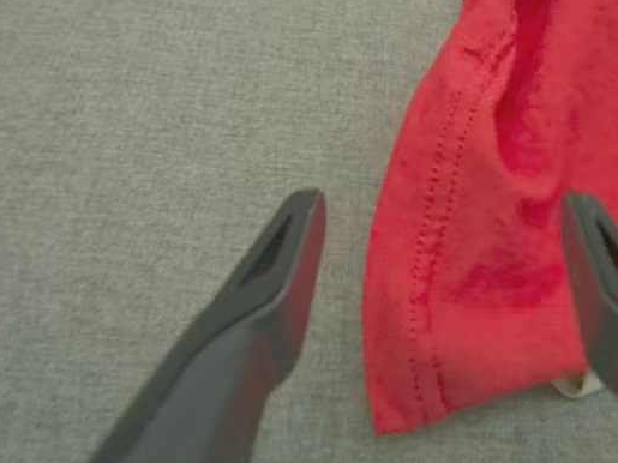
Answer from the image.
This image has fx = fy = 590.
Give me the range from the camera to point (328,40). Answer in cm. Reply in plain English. Point (328,40) sits 21.0 centimetres from the camera.
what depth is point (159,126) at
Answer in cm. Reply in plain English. The camera sees point (159,126) at a depth of 18.7 centimetres.
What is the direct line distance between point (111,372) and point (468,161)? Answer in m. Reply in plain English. The 3D distance between point (111,372) and point (468,161) comes to 0.098 metres.
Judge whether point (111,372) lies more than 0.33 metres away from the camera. no
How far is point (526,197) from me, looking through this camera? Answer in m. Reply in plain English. The estimated depth of point (526,197) from the camera is 0.134 metres.
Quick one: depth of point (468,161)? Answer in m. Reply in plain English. Relative to the camera, point (468,161) sits at a depth of 0.135 metres.
